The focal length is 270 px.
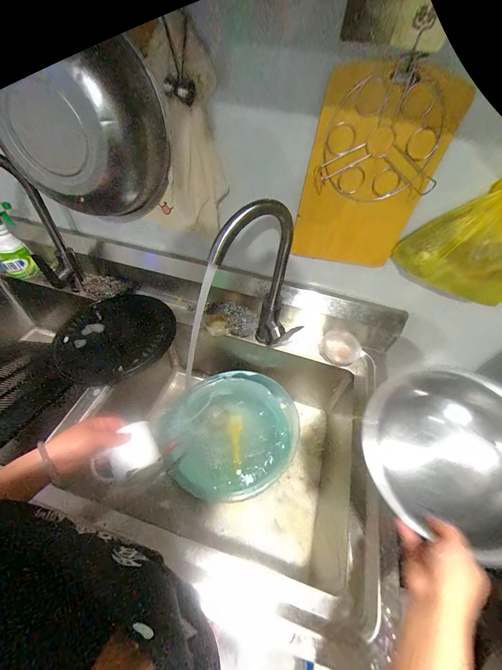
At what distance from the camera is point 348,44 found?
1.099 feet

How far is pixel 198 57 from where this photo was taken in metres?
0.413

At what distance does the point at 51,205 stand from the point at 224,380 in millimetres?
543

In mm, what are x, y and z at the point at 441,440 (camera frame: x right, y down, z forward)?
(270, 149, 380)

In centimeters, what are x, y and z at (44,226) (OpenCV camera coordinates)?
(-49.9, -26.2, 64.9)

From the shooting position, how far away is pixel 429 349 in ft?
2.031

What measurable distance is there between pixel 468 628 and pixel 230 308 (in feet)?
1.833

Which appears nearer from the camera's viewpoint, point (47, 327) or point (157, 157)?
point (157, 157)

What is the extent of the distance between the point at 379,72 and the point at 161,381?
2.556 feet

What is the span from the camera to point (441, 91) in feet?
1.152

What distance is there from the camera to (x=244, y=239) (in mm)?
579

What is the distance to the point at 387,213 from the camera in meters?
0.457

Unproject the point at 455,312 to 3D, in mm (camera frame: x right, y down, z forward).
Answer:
(437, -48, 575)

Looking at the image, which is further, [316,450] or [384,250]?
[316,450]

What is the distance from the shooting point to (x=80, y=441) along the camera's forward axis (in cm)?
35.2

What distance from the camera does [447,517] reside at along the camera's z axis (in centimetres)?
35.7

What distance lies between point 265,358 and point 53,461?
20.75 inches

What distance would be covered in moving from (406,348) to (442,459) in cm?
31.8

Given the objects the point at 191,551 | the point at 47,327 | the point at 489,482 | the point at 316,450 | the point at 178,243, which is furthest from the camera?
the point at 47,327

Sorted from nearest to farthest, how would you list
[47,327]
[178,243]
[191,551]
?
[191,551] → [178,243] → [47,327]

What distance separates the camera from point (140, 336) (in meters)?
0.653

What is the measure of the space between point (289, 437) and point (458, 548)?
34.2 centimetres

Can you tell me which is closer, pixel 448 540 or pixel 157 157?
pixel 448 540
